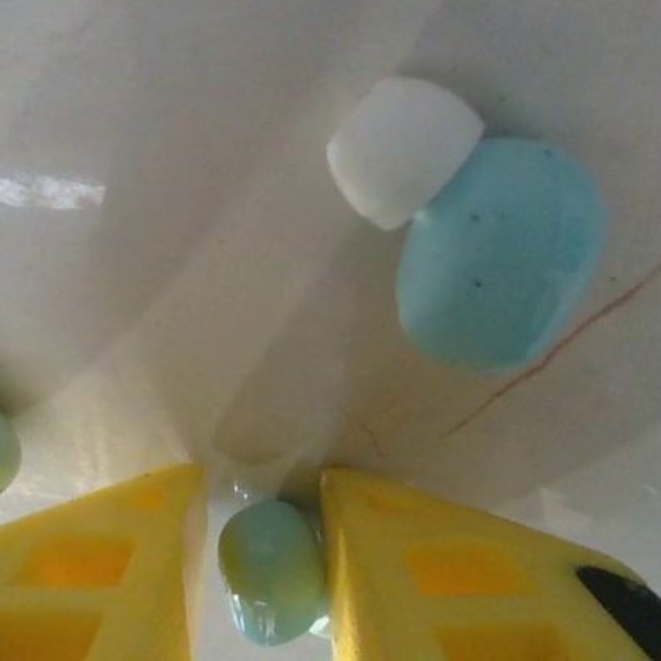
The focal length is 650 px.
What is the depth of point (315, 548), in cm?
8.6
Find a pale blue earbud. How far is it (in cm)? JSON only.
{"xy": [501, 247], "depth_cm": 5.0}
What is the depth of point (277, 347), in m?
0.075
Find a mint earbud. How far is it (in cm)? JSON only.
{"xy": [273, 570], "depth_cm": 8.3}
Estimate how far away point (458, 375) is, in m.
0.075
